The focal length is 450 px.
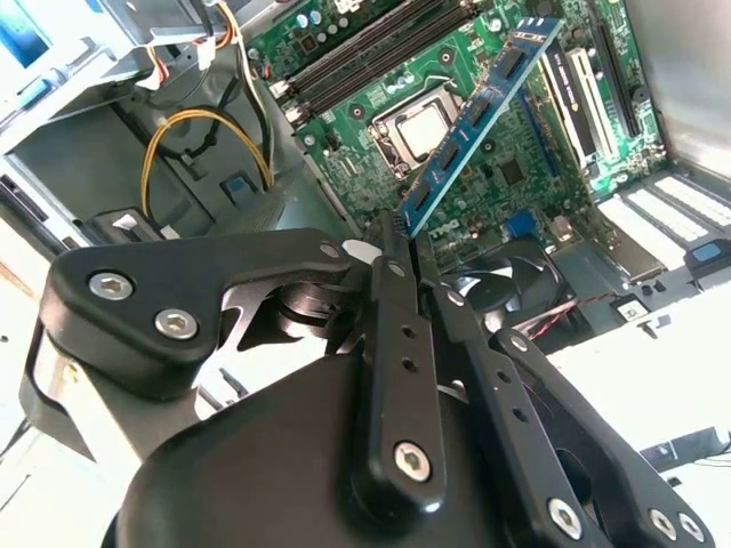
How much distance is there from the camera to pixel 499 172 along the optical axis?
0.365 meters

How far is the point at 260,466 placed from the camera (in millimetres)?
63

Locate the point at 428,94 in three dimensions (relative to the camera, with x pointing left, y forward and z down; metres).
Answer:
(-0.048, 0.332, -0.130)

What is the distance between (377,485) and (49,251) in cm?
23.7

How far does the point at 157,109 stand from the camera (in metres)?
0.346

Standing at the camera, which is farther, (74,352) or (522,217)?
(522,217)

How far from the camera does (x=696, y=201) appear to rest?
1.025 feet

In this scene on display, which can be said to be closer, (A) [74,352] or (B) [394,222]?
(A) [74,352]

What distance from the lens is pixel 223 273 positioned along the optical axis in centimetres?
9.1

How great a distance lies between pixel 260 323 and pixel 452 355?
4.7 cm

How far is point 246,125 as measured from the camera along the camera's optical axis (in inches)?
14.01

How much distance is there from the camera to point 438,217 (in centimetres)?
38.4

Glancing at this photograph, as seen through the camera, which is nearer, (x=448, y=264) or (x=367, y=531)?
(x=367, y=531)

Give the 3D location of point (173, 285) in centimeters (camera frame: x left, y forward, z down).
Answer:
(3.5, 8.2, 0.3)

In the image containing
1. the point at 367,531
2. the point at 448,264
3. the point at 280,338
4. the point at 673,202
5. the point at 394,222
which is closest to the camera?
the point at 367,531

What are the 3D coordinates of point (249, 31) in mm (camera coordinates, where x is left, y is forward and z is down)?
(82, 322, -172)

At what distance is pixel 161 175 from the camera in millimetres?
359

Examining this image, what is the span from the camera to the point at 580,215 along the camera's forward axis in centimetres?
34.2

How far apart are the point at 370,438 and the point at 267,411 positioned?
0.68 inches

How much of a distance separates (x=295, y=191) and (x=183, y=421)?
10.25 inches

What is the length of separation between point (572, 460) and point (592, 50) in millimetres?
310

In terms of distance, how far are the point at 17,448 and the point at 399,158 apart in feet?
1.621

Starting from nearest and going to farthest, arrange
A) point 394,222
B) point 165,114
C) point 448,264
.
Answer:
point 394,222 → point 165,114 → point 448,264
